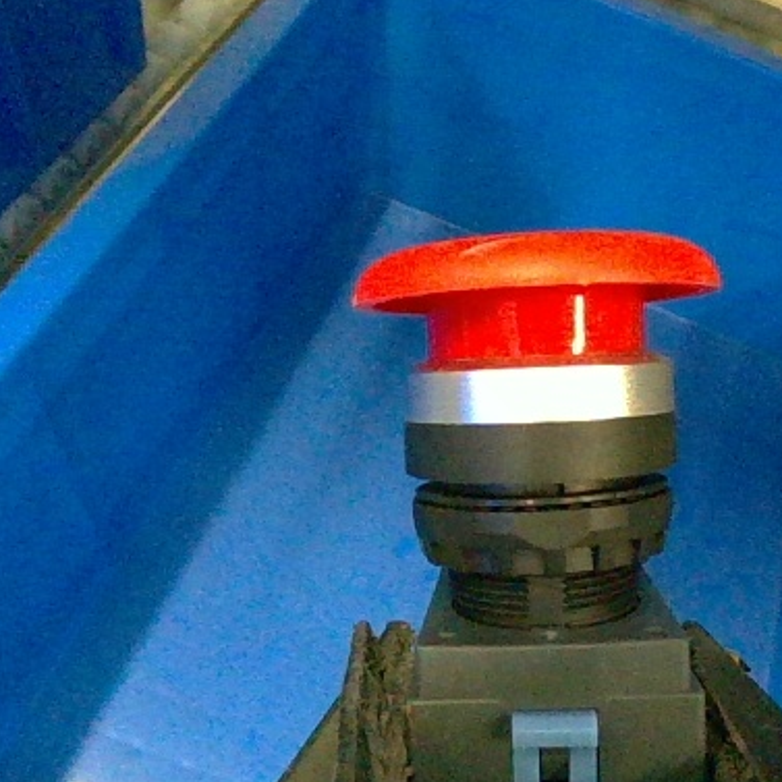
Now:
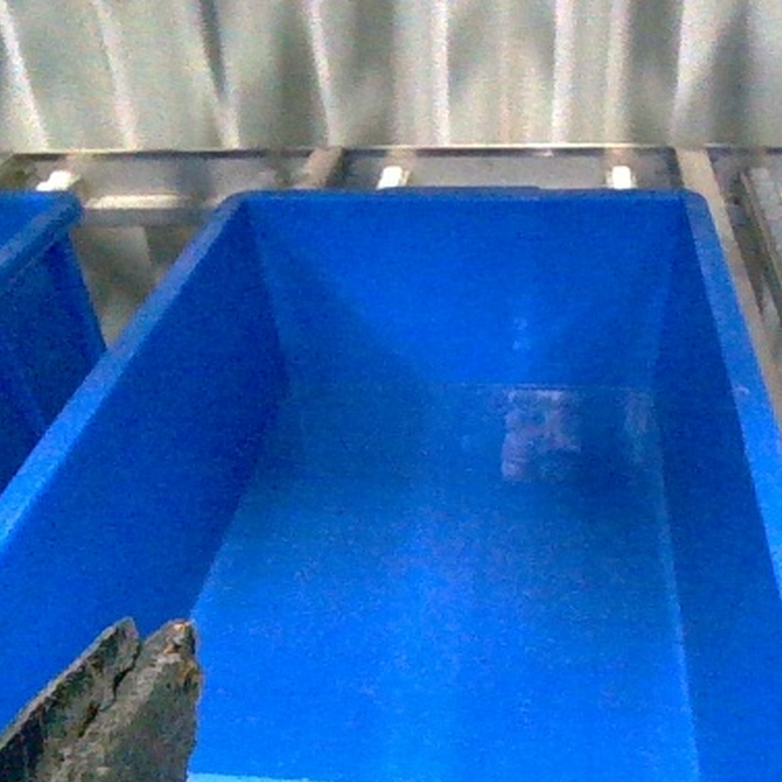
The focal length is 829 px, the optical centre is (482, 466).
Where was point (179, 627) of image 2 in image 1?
on the gripper
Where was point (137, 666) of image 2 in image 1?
on the gripper
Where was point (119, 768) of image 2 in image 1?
on the gripper
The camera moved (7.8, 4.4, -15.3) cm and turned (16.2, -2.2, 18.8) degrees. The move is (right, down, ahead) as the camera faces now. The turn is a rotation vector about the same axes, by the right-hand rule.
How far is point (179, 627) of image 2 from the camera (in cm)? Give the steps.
Same point in image 1: it moves with the camera, so can't triangulate
Estimated depth ≈ 9.8 cm
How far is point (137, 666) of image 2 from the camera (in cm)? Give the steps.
Same point in image 1: it moves with the camera, so can't triangulate
Estimated depth ≈ 8.8 cm
